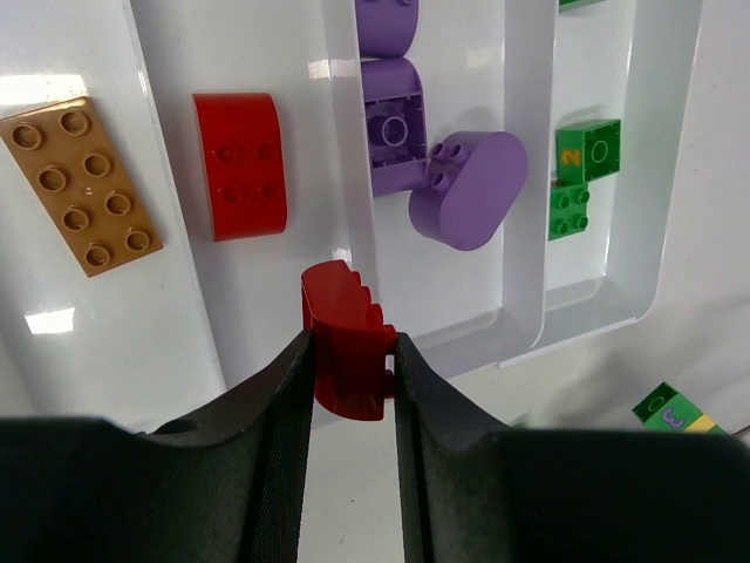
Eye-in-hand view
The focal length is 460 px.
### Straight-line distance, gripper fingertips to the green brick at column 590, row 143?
8.0 in

